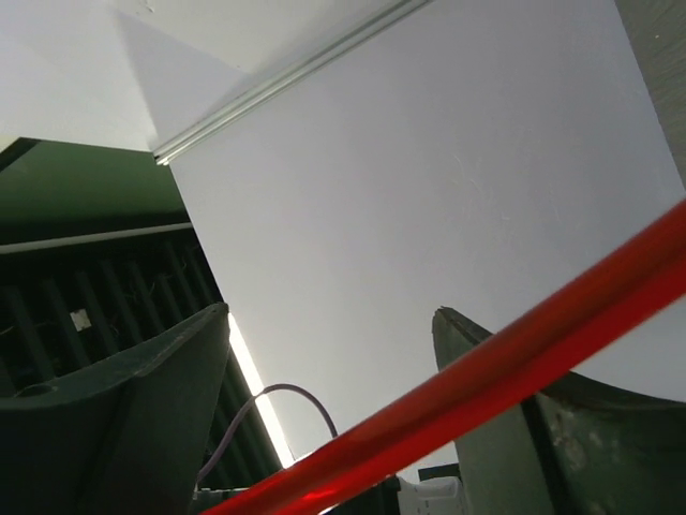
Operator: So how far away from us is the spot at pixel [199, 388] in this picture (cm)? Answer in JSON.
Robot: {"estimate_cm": 11.6}
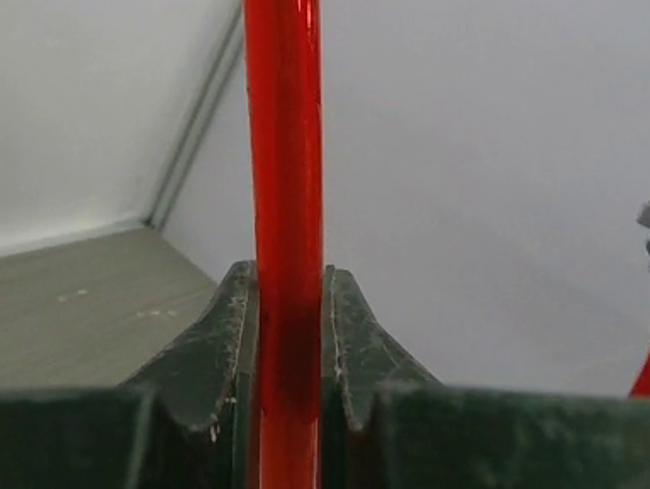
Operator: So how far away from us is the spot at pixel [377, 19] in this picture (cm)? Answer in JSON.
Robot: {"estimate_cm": 81.6}
